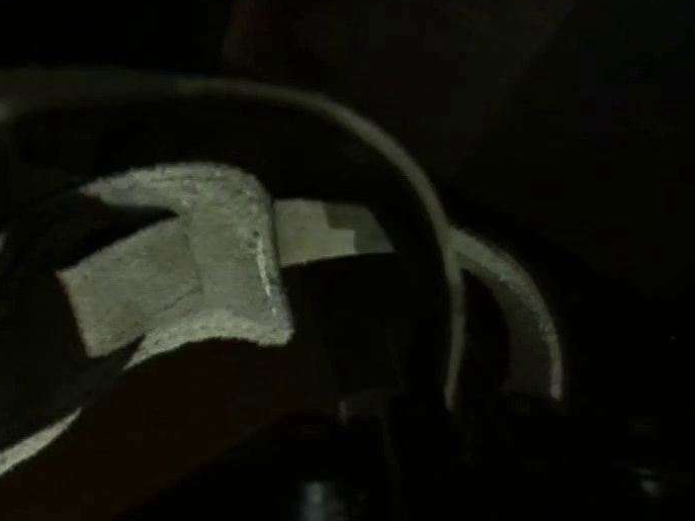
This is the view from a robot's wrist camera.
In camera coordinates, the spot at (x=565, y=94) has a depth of 37.7 cm.
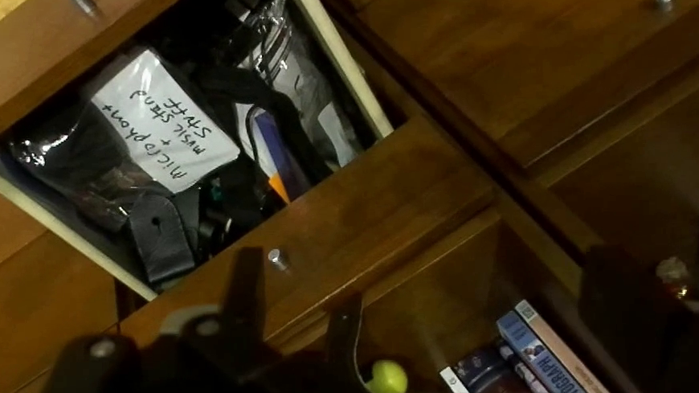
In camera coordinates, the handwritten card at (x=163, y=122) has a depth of 48.8 cm.
